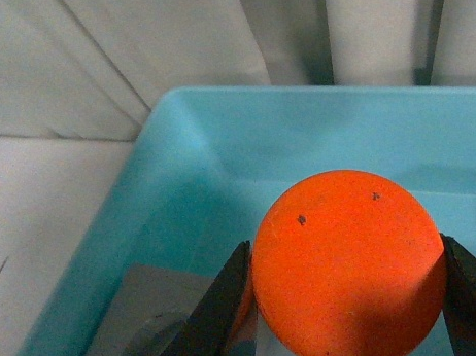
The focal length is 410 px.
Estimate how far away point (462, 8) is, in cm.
21.4
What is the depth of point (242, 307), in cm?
7.8
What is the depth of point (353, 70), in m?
0.254
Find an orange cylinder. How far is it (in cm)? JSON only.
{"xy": [347, 269], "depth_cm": 8.6}
